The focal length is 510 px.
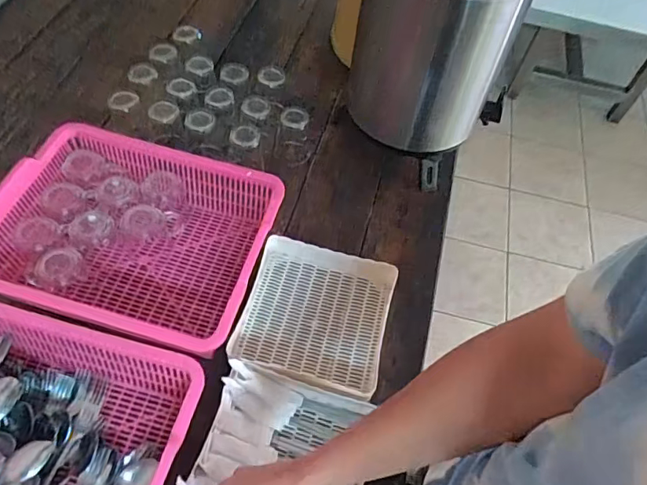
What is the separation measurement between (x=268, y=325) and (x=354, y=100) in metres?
0.634

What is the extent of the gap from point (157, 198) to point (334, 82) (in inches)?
21.98

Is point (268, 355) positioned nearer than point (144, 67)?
Yes

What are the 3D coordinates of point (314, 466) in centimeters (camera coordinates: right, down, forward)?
(-0.8, 20.6, 47.0)

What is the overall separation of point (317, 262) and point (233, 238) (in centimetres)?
15.1

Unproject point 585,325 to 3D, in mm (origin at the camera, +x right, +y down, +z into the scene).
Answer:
(181, 57, 356)

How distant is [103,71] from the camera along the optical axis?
1041mm

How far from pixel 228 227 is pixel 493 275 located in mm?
1092

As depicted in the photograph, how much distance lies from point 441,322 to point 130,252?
3.475 ft

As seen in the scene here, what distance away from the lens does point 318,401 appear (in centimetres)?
71.1

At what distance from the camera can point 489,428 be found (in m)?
0.433

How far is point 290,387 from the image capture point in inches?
28.20

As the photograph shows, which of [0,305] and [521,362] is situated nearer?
[521,362]

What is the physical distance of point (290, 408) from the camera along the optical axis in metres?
0.702

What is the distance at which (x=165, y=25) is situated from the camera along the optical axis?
1236 mm

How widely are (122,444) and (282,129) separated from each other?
0.563 metres

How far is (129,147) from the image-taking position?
0.831 metres

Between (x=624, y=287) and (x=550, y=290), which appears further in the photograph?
(x=550, y=290)

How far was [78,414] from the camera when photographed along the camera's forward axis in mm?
660

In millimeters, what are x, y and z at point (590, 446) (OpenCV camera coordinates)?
(155, 119, 300)

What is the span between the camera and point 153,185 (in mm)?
813

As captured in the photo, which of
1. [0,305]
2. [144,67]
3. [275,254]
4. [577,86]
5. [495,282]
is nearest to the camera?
[0,305]

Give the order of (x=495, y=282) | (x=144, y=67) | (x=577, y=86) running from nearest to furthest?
(x=144, y=67)
(x=495, y=282)
(x=577, y=86)
